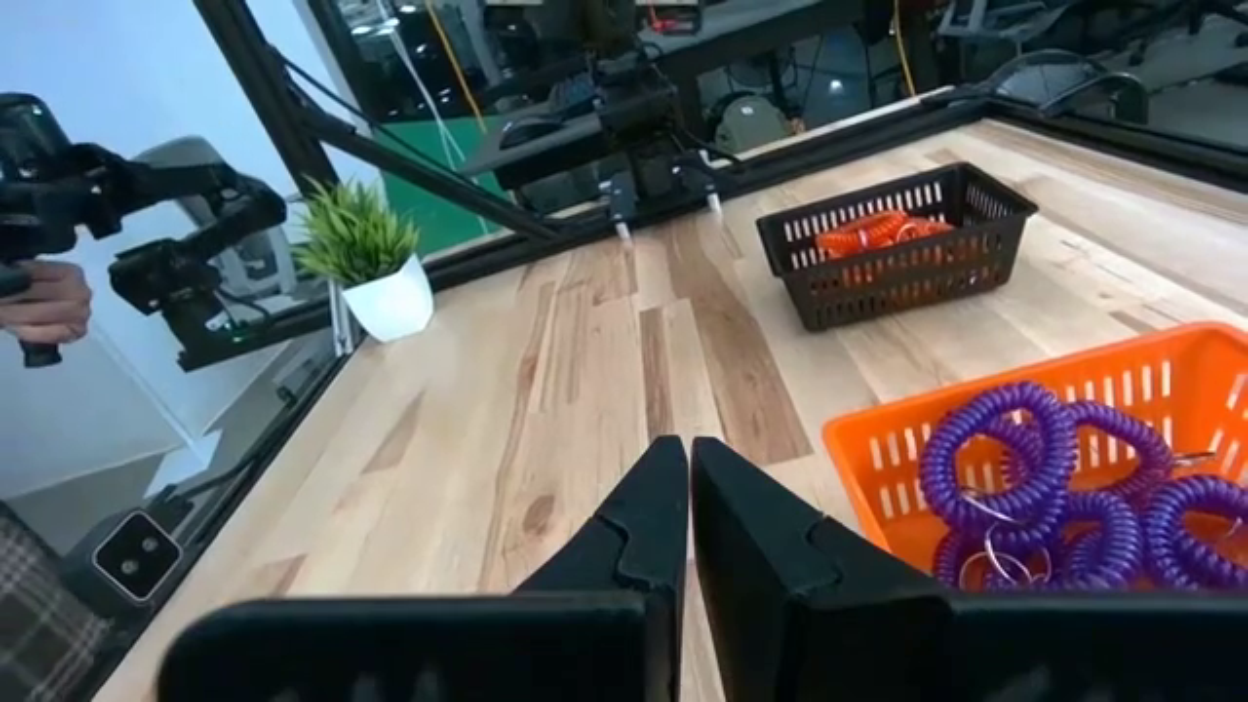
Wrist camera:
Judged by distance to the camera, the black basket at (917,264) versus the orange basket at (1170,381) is farther.
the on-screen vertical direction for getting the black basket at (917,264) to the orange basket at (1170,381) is down
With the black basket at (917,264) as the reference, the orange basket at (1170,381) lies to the right in the picture.
